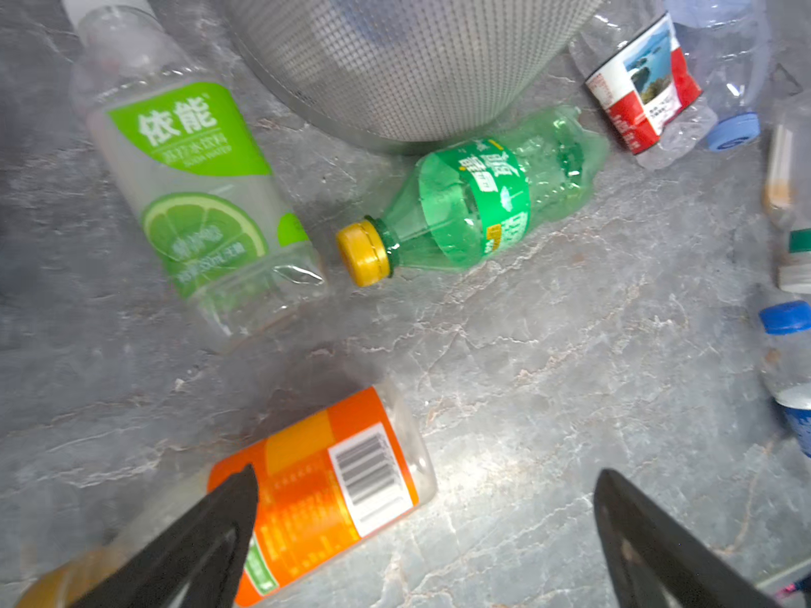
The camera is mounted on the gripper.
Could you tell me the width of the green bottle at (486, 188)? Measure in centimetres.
roughly 5.5 cm

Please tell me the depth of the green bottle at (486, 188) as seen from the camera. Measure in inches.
roughly 6.5 in

